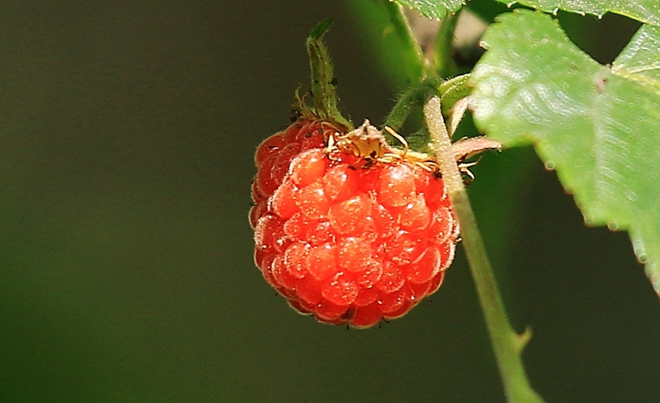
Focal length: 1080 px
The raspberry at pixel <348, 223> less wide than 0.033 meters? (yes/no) yes
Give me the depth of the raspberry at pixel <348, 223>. Its depth is about 3.0 inches.
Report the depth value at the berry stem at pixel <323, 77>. I'd estimate 3.2 inches.
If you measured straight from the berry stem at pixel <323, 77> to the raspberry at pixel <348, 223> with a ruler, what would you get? Close to 0.5 inches.
